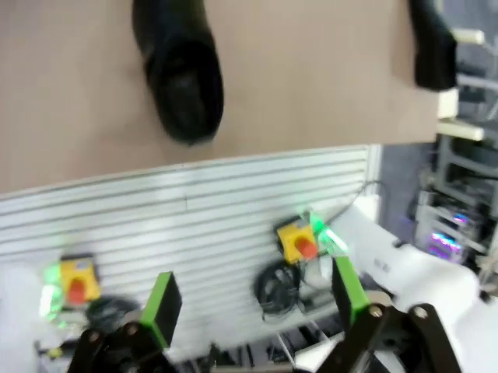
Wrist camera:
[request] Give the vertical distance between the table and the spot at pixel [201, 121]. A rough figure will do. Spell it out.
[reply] Seven centimetres
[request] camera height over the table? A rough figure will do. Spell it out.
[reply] Thirty-nine centimetres
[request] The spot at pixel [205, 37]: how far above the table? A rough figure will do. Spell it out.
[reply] Ten centimetres
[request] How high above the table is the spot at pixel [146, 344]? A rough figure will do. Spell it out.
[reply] Thirty-one centimetres
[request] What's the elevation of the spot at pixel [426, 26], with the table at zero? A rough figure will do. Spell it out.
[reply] Four centimetres
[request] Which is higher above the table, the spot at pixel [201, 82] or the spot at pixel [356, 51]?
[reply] The spot at pixel [201, 82]
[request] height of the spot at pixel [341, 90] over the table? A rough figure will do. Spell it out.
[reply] Zero centimetres
